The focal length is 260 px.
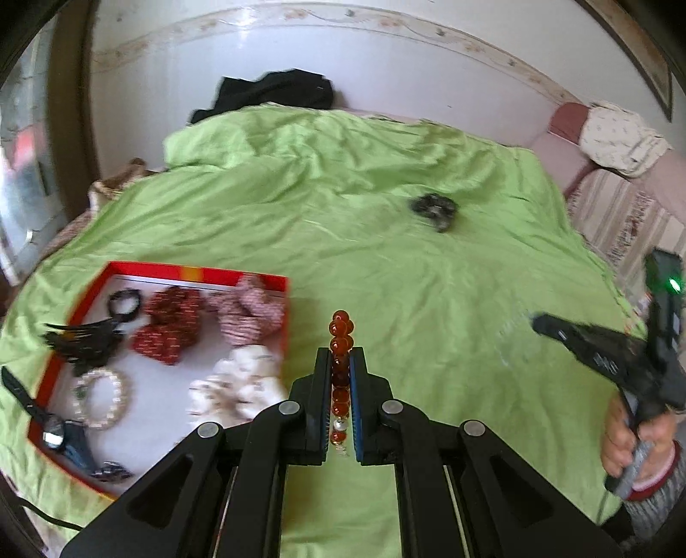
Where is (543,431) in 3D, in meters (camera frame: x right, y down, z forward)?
(0.227, 0.162, 0.195)

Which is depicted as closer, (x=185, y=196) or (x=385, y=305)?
(x=385, y=305)

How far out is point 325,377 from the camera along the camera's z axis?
0.323ft

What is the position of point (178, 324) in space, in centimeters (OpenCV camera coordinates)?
(-15.6, 3.6, 21.7)

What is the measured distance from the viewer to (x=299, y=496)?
155mm

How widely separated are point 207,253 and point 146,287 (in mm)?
108

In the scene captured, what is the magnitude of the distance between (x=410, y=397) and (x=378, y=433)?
0.18 m

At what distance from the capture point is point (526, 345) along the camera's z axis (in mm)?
302

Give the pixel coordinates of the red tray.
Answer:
(53, 373)

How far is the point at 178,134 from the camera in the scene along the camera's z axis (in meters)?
0.51

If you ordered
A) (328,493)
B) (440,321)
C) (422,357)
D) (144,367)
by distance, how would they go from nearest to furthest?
1. (328,493)
2. (144,367)
3. (422,357)
4. (440,321)

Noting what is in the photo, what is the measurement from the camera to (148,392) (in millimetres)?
182

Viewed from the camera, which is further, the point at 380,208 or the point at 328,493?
the point at 380,208

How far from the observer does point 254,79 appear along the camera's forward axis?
0.63 metres

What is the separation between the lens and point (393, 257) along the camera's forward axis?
406mm

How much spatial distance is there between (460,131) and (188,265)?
28.19 inches

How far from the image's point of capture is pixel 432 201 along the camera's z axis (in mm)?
484

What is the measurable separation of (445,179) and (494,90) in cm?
55.7
